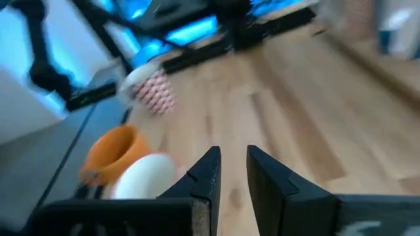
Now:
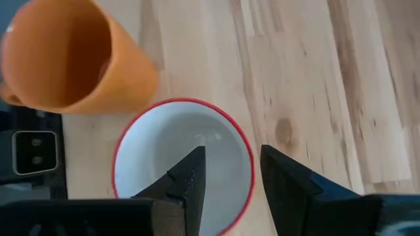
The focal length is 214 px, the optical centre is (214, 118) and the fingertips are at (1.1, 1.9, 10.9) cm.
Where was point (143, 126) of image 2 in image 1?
[137, 170]
